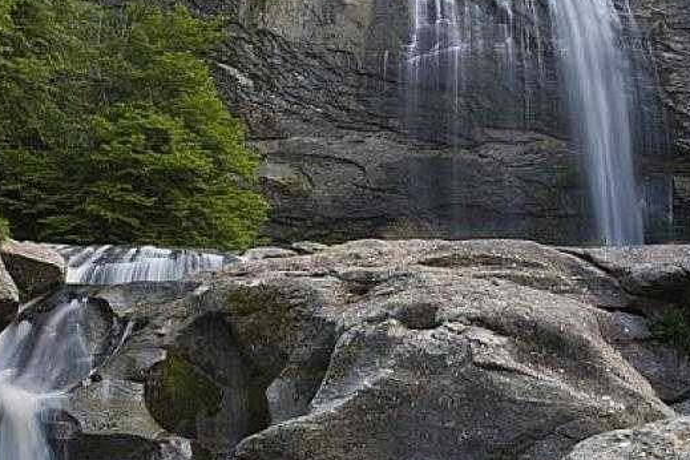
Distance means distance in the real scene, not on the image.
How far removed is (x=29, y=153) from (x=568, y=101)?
15607 millimetres

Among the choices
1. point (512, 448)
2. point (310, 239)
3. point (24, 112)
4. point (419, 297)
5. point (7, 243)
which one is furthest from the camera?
point (310, 239)

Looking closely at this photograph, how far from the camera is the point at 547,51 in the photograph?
23.6 meters

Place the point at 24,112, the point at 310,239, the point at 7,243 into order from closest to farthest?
the point at 7,243, the point at 24,112, the point at 310,239

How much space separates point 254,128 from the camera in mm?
22840

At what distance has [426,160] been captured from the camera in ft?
76.9

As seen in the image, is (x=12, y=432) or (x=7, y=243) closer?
(x=12, y=432)

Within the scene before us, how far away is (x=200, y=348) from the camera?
8.54m

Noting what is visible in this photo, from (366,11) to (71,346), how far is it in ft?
55.6

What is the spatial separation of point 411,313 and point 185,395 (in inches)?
102

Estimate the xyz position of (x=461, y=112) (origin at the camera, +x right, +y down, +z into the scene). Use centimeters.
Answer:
(352, -354, 2344)

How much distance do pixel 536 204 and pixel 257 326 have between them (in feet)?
55.1

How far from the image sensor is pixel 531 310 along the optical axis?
285 inches

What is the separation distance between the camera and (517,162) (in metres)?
23.6

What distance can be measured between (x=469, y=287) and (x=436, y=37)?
1709cm

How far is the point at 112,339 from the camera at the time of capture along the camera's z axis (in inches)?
365

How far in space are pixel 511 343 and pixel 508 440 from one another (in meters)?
0.90

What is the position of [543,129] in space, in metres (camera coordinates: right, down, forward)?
(5.93, -3.01, 23.39)

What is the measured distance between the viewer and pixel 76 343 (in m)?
9.25

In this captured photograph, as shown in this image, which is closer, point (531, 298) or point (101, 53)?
point (531, 298)

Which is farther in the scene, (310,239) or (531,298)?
(310,239)

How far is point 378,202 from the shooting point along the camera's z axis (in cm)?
2338

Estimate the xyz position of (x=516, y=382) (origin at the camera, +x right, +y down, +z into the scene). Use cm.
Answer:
(144, 128, 653)
